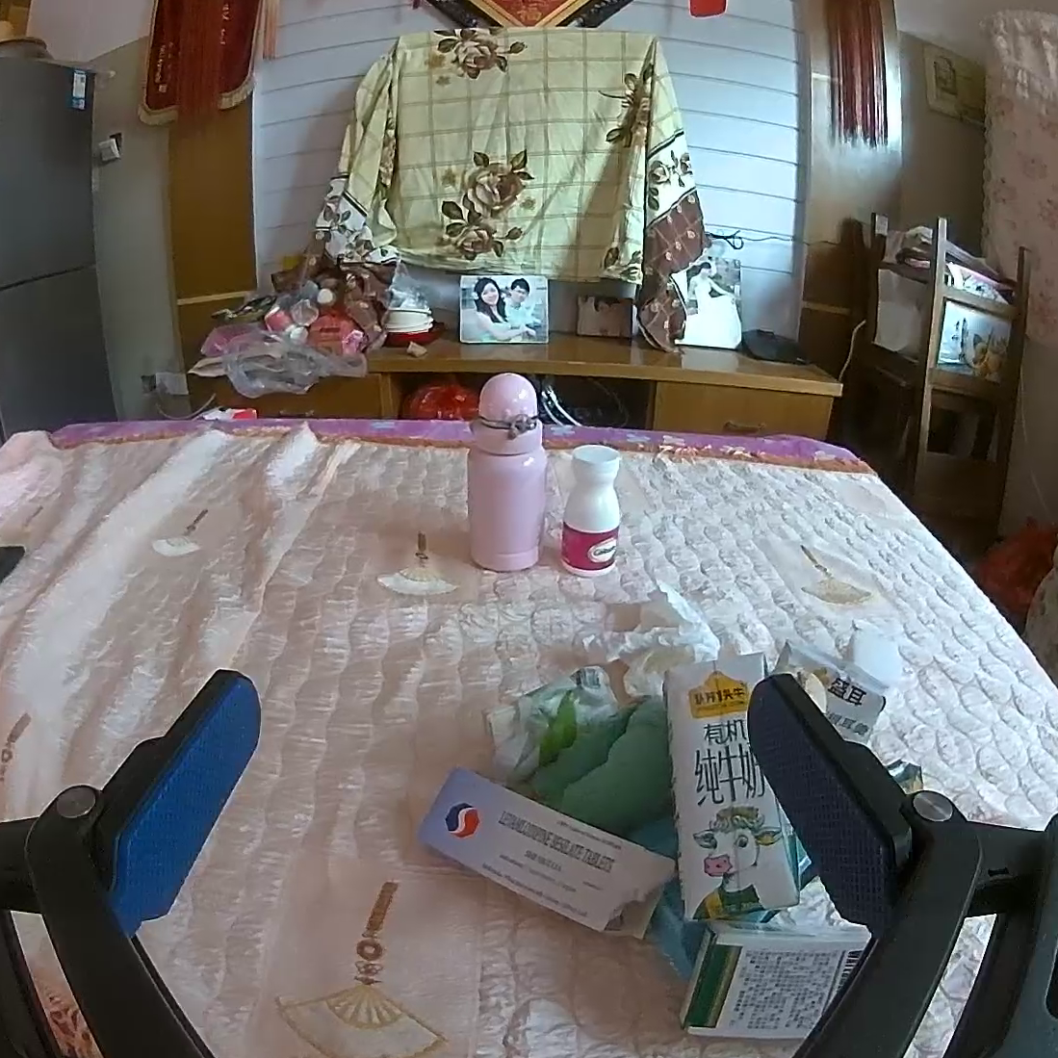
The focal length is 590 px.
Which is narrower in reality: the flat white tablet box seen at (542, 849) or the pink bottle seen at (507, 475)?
flat white tablet box
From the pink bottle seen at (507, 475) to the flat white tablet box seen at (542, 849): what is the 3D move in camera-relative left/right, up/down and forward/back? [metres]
0.015 to the right, 0.191 down, 0.233 back
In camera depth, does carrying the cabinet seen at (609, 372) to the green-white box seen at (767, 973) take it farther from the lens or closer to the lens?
closer
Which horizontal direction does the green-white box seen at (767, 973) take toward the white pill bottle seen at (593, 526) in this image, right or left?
left
